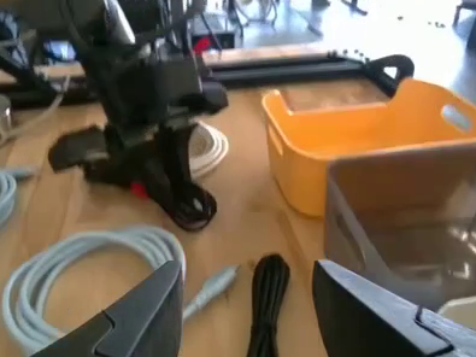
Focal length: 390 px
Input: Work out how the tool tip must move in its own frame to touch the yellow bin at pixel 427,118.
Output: Right by 21.8 cm, up by 0.5 cm and forward by 34.5 cm
